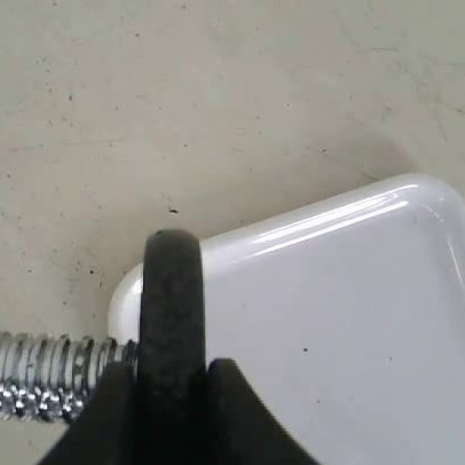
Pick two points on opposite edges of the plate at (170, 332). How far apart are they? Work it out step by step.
Physical size: about 1.3 cm
Opposite edges: (135, 388), (204, 390)
Apparent size = sqrt((204 - 135)^2 + (390 - 388)^2) = 69 px
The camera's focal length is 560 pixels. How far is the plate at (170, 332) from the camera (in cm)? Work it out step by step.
Depth = focal length * physical size / apparent size = 560 * 1.3 / 69 = 10.6 cm
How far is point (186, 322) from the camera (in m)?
0.10
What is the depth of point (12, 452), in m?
0.26
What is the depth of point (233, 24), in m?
0.29
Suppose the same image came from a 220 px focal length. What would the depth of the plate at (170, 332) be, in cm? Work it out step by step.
Depth = focal length * physical size / apparent size = 220 * 1.3 / 69 = 4.1 cm
